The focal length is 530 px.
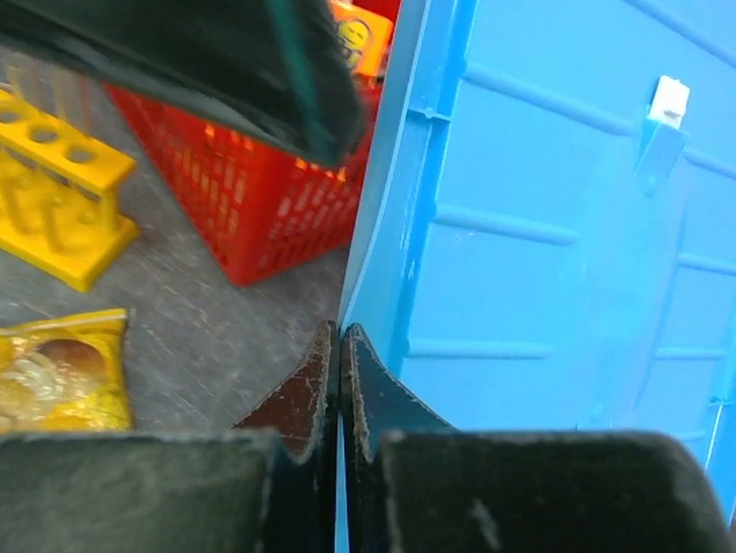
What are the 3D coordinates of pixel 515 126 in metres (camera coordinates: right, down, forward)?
(0.046, -0.046, 0.165)

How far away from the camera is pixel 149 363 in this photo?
1.353ft

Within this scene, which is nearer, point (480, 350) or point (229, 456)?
point (229, 456)

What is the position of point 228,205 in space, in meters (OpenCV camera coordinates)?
(-0.105, -0.053, 0.394)

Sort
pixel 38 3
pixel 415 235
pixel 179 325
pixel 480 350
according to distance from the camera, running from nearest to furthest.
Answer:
pixel 38 3, pixel 415 235, pixel 480 350, pixel 179 325

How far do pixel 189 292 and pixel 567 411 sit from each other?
13.72 inches

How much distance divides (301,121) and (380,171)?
1.92 inches

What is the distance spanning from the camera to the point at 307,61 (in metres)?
0.089

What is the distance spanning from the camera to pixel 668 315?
0.731ft

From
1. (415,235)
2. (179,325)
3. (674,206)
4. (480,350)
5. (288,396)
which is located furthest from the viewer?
(179,325)

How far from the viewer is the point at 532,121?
168 millimetres

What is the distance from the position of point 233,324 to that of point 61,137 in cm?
19.9

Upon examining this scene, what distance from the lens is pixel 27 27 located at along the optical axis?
72mm

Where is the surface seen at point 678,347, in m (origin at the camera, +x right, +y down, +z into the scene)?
(0.132, 0.030, 0.230)

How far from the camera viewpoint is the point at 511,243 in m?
0.174

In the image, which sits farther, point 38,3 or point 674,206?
point 674,206

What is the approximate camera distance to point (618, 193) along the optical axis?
196 millimetres

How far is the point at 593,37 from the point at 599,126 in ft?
0.096

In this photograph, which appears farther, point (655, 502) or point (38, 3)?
point (38, 3)

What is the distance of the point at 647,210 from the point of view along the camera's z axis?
20.6 cm

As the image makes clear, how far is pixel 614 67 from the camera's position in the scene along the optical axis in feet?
0.601

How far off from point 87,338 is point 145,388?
0.057m

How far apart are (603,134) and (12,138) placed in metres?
0.396
